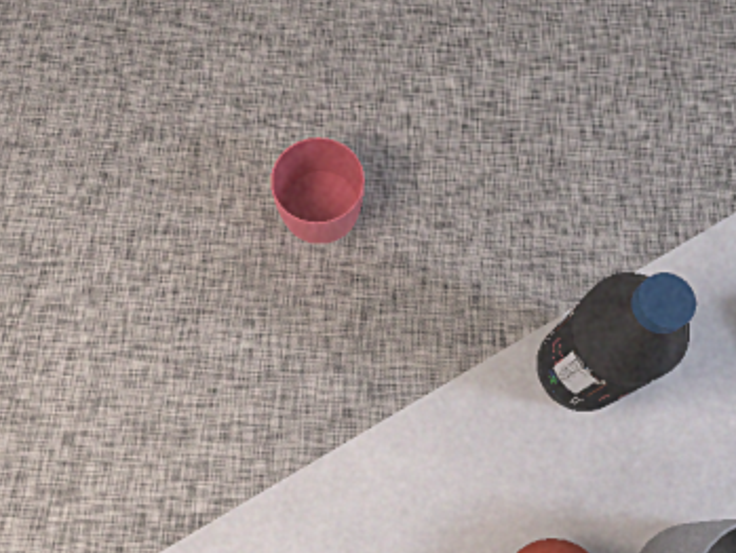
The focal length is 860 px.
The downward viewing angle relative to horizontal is 74°.
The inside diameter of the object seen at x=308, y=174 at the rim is 6cm.
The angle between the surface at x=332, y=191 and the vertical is 90°.
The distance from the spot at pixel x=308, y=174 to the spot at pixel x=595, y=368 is 27cm.
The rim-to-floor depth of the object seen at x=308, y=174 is 5cm.
